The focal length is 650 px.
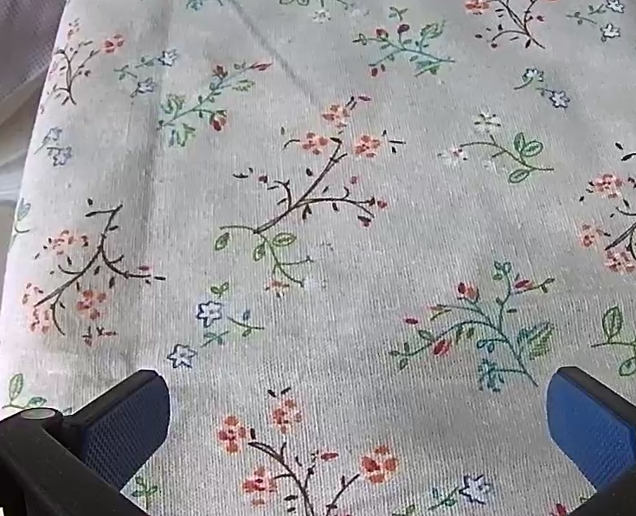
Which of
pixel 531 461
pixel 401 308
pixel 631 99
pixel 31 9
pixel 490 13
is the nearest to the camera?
pixel 531 461

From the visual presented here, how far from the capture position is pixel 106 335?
213 millimetres

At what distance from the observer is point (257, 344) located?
20.7cm

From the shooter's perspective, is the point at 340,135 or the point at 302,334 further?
the point at 340,135

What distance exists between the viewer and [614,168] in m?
0.22

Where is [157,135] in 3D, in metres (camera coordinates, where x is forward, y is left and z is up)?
(0.252, 0.065, 0.049)

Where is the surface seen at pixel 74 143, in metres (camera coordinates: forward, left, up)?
(0.253, 0.102, 0.047)

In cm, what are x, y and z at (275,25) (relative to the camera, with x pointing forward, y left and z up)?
(27.6, 2.0, 10.4)

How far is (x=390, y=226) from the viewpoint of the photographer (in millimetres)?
222

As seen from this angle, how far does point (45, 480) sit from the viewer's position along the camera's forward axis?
0.257 feet

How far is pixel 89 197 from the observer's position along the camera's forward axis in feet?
0.78

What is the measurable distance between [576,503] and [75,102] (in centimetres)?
24.9

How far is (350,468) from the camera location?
185 millimetres

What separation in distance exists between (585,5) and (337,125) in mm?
128

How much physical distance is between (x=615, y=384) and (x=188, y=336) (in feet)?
0.46

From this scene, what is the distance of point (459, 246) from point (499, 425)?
0.06 metres

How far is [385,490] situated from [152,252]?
115mm

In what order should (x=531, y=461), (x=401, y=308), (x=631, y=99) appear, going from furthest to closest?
(x=631, y=99) → (x=401, y=308) → (x=531, y=461)

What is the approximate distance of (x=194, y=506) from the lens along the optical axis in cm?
18.5

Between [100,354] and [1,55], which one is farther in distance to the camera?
[1,55]

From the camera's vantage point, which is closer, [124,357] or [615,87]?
[124,357]

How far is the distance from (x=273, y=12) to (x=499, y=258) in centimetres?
15.4

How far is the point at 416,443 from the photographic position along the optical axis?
187 mm
